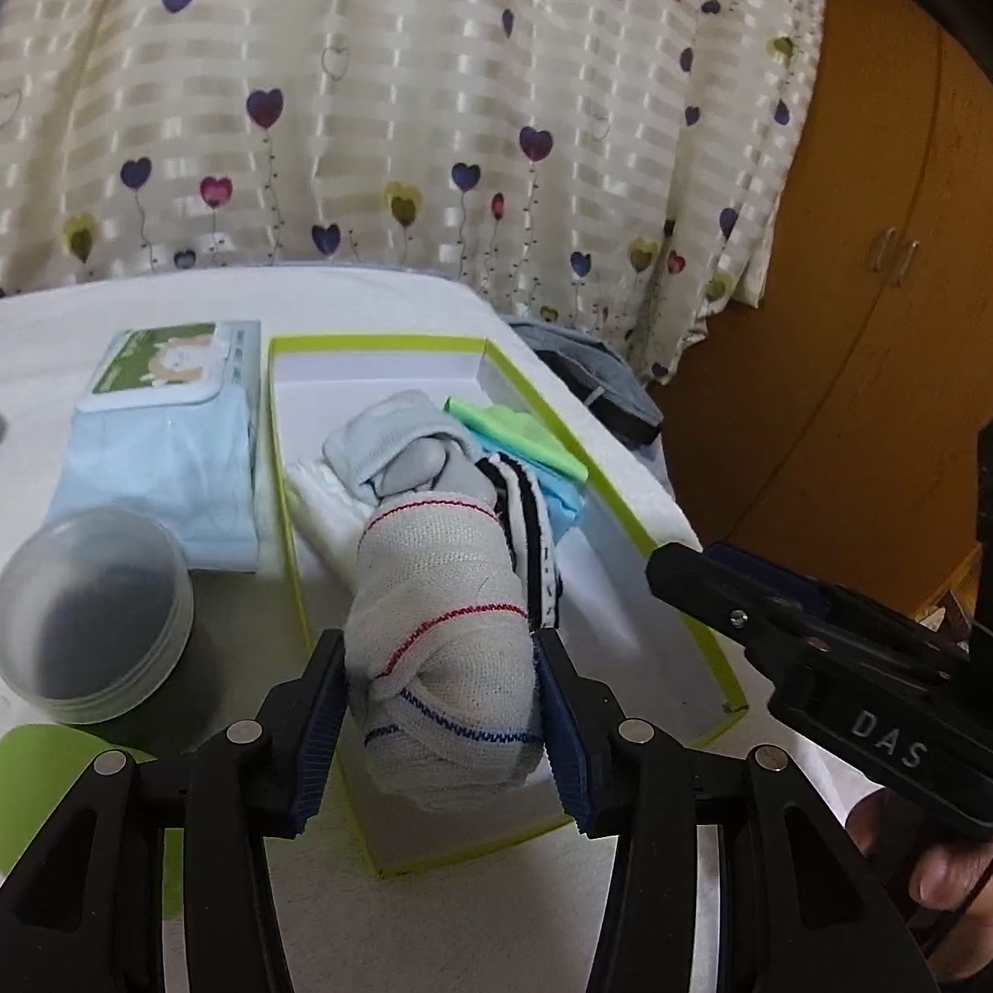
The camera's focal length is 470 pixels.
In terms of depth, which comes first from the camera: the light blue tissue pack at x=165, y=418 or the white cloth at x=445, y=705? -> the white cloth
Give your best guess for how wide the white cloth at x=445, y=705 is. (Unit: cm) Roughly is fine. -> 4 centimetres
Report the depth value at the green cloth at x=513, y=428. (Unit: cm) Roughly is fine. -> 22 centimetres
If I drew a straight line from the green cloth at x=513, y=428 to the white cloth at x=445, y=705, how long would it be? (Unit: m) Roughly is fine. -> 0.16 metres
